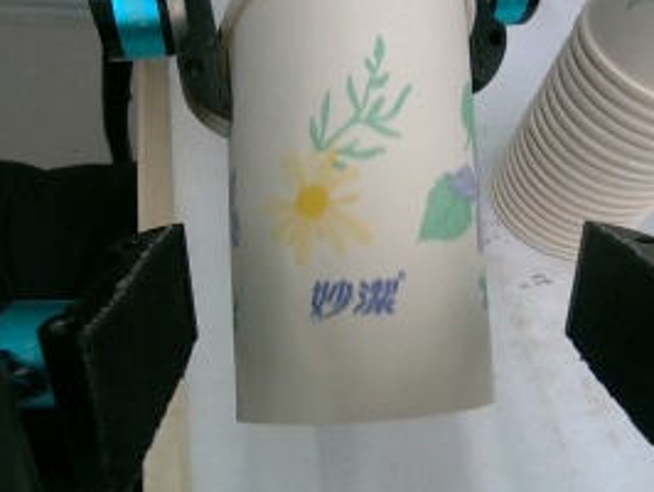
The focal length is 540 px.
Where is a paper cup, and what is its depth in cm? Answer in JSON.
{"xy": [362, 348], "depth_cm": 8.9}
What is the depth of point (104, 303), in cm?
7.4
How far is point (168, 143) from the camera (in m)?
0.264
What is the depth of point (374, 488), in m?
0.194
